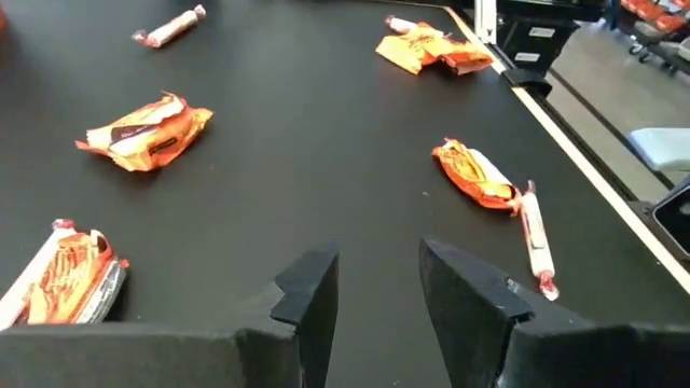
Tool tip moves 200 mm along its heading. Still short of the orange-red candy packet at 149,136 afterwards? No.
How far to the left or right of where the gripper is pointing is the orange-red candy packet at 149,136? Probably 13.4 cm left.
